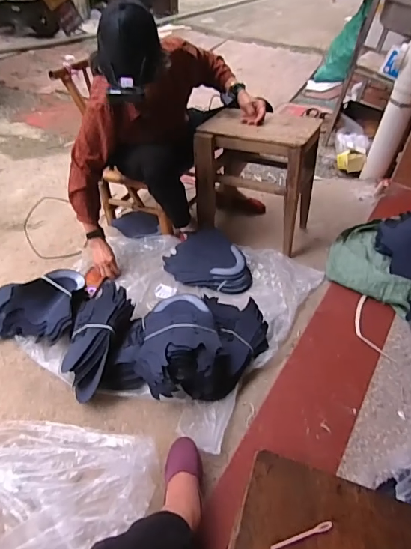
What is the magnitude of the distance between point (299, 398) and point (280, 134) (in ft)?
2.62

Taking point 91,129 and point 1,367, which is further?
point 91,129

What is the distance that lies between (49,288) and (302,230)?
3.105 ft

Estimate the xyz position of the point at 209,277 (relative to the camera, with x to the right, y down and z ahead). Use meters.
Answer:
(0.016, 0.009, 1.404)

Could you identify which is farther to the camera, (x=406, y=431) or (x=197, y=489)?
(x=406, y=431)

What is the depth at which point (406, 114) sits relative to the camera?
1768mm

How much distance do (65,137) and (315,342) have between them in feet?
5.85

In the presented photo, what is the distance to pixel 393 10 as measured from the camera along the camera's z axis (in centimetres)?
190.4

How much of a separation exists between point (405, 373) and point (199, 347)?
579 mm

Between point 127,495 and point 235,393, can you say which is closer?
point 127,495

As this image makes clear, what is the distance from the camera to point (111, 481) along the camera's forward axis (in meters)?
0.86

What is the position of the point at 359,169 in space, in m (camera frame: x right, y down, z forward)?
(0.743, -0.506, 2.005)

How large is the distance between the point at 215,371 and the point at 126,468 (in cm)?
30.1

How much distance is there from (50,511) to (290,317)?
0.78 meters

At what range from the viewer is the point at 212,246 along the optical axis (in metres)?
1.46

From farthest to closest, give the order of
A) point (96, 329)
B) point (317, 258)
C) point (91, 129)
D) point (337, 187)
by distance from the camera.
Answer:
point (337, 187)
point (317, 258)
point (91, 129)
point (96, 329)

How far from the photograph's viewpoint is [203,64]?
1.42 m

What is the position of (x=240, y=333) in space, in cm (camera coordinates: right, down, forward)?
(9.6, 16.0, 115.0)

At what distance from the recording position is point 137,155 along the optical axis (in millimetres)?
1263

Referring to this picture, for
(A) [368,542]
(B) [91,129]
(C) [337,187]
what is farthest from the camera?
(C) [337,187]

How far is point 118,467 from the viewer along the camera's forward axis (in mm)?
861

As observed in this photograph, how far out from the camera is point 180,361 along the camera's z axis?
999mm

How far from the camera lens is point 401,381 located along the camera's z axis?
112.7cm
